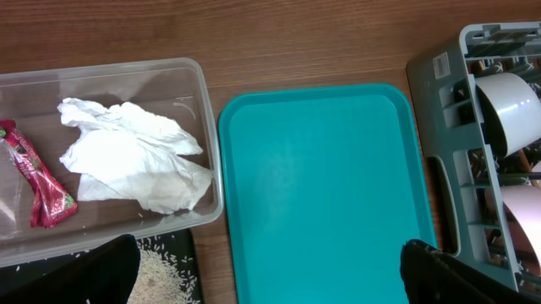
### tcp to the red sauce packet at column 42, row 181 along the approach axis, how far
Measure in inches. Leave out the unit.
8.2

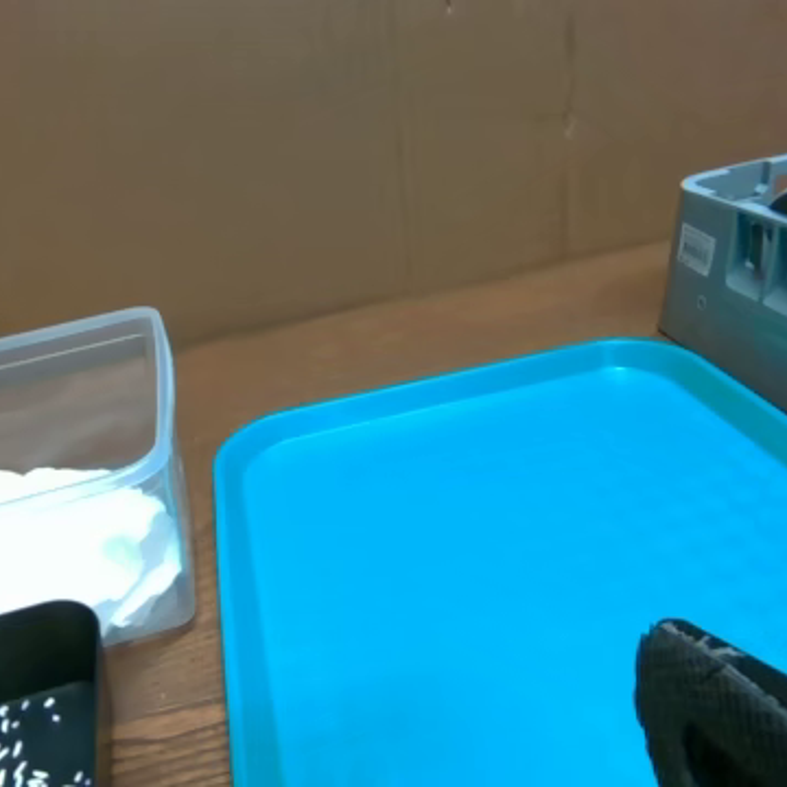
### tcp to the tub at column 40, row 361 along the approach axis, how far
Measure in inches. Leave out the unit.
12.7

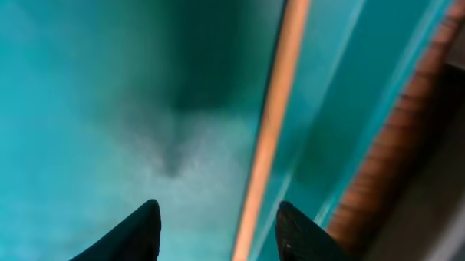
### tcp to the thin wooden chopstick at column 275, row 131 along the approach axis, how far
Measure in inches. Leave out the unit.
0.6

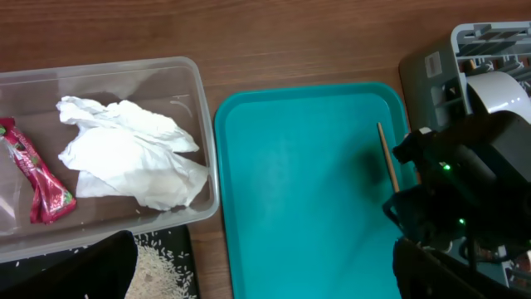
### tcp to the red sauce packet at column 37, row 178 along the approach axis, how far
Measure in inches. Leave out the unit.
8.1

